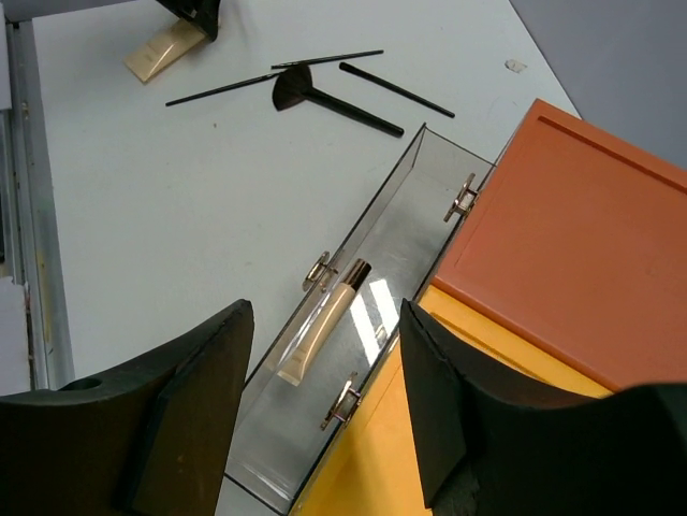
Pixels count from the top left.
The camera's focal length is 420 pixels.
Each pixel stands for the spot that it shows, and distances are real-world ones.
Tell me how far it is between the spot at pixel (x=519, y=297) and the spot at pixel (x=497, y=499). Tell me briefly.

About 19.5 centimetres, straight-line.

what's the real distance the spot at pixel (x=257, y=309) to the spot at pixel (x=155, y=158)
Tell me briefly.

Roughly 23.9 centimetres.

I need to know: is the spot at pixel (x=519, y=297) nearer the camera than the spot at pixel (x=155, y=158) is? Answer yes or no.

Yes.

